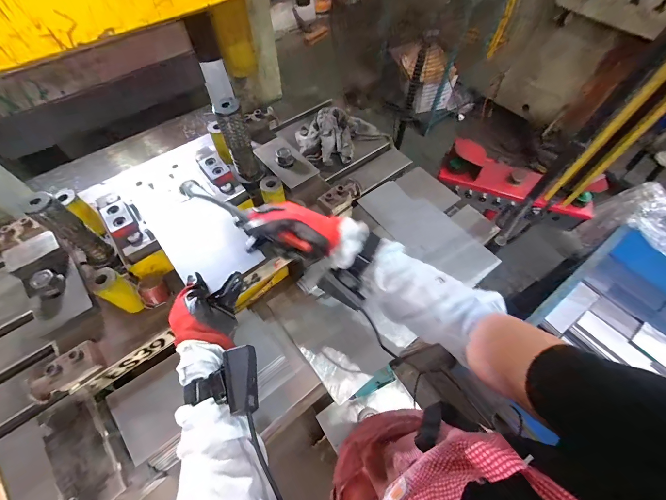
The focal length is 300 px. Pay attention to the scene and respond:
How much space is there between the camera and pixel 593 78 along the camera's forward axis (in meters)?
1.851

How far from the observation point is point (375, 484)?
43.4 centimetres

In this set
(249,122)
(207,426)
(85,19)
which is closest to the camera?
(85,19)

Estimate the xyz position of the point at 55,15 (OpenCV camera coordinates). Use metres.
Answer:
(-0.099, -0.084, 0.107)

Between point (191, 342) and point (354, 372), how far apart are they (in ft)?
1.122

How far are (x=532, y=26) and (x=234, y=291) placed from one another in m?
2.629

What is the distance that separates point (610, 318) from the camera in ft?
4.269

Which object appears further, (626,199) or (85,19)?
(626,199)

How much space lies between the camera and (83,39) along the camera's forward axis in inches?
4.54

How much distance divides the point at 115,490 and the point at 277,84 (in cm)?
107.4

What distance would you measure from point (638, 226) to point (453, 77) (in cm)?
171.1

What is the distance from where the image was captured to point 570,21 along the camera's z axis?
1.974 meters

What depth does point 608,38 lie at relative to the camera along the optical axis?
1.599 meters

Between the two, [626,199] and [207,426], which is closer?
[207,426]

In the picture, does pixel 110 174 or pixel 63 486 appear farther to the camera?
pixel 110 174

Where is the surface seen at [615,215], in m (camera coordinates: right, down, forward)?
(1.187, -0.144, 1.257)

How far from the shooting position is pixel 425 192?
0.831 metres

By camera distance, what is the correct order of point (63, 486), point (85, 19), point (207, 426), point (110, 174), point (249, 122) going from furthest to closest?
1. point (110, 174)
2. point (249, 122)
3. point (63, 486)
4. point (207, 426)
5. point (85, 19)

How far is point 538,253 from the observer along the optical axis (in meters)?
1.499

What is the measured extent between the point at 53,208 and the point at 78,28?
1.422ft

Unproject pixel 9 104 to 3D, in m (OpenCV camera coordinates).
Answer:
(-0.298, -0.134, 0.275)

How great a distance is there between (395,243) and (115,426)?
0.504 metres

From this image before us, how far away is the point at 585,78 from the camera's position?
1.893 m
